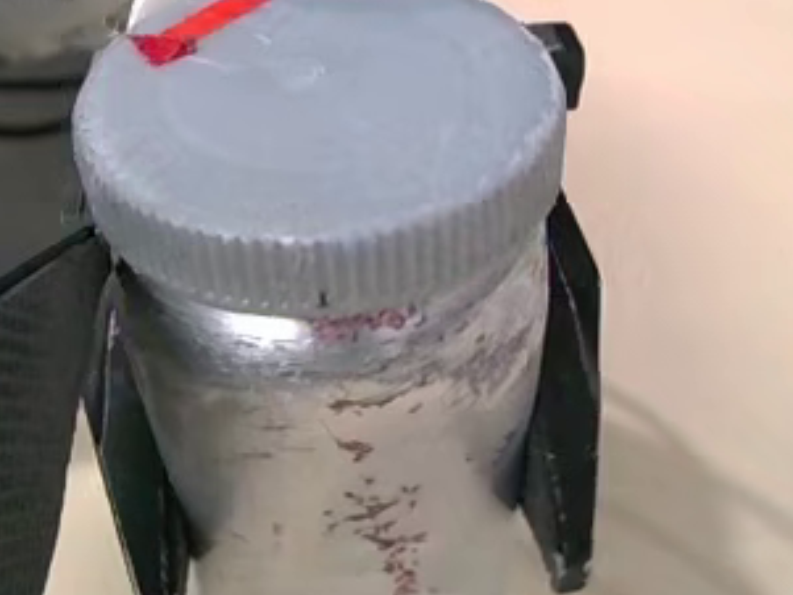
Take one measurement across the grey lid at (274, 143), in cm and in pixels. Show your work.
Real size ~ 4.3 cm
Edge pixels: (75, 143), (562, 143)
Size in the image = 562 - 75 = 487 px
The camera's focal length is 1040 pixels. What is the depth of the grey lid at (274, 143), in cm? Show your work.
Depth = focal length * real size / size in the image = 1040 * 4.3 / 487 = 9.2 cm
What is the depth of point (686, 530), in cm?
28.3
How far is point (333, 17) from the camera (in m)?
0.110
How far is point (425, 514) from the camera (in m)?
0.103
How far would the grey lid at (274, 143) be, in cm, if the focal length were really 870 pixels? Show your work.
Depth = focal length * real size / size in the image = 870 * 4.3 / 487 = 7.7 cm
